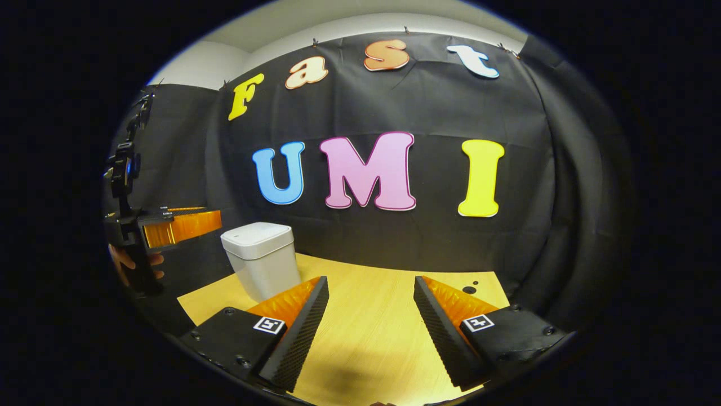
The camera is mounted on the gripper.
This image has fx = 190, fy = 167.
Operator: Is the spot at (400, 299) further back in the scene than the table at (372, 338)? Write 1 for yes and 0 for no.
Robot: 1
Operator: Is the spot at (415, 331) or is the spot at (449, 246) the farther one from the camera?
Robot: the spot at (449, 246)
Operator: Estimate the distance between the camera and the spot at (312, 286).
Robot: 12.9 centimeters
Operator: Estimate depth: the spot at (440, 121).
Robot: 54.4 centimeters
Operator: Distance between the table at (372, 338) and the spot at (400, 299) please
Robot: 21.4 centimeters
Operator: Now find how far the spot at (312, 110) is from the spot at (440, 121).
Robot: 54.0 centimeters
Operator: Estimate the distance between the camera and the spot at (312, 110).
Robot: 67.2 centimeters
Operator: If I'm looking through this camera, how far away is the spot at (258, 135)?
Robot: 76.1 centimeters
